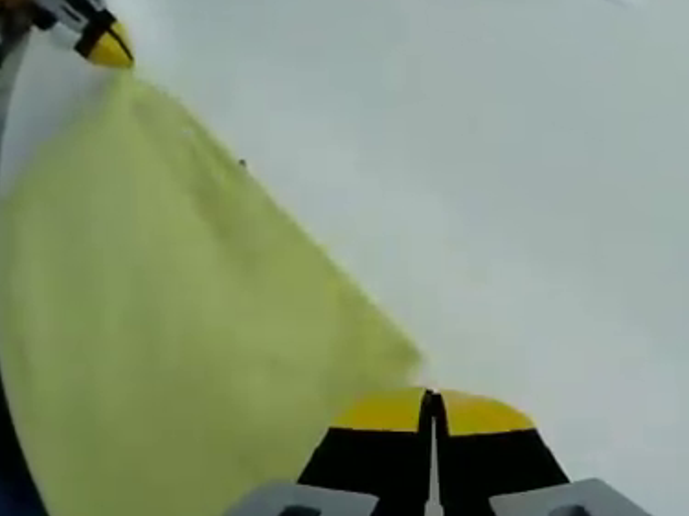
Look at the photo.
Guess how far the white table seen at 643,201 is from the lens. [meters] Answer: 0.142
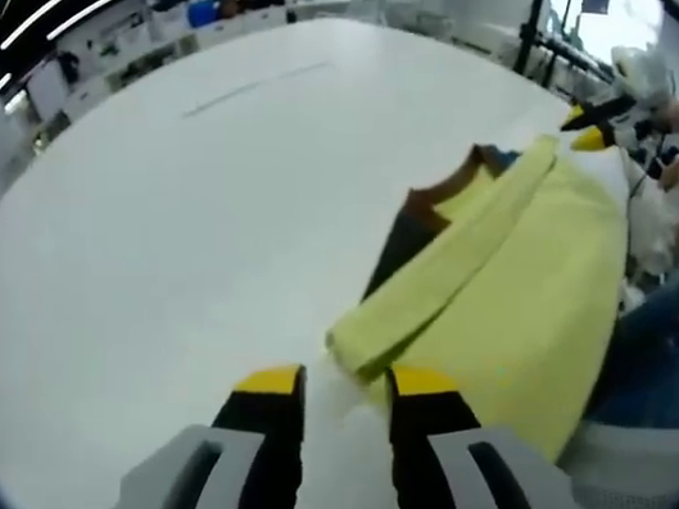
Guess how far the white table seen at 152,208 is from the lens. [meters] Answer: 0.228
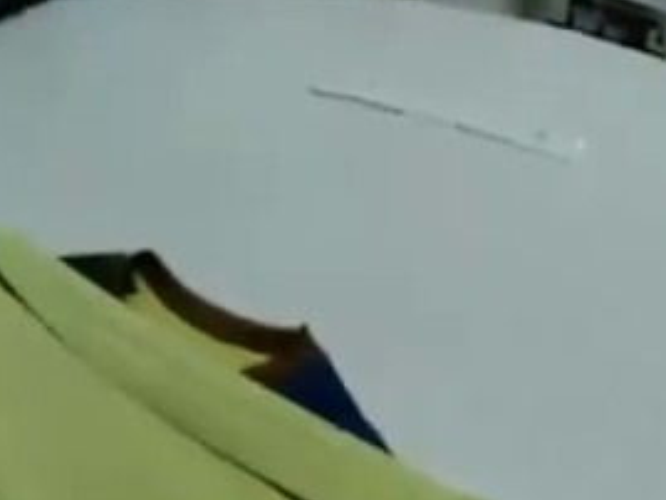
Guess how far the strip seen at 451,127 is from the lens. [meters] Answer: 0.496
